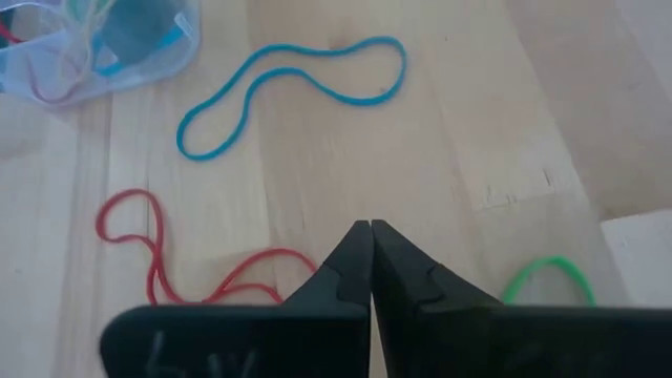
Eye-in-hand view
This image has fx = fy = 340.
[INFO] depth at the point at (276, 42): 0.198 meters
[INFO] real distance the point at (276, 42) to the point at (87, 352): 0.187 meters
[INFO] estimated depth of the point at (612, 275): 0.131 meters
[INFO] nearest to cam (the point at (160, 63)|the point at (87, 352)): the point at (87, 352)
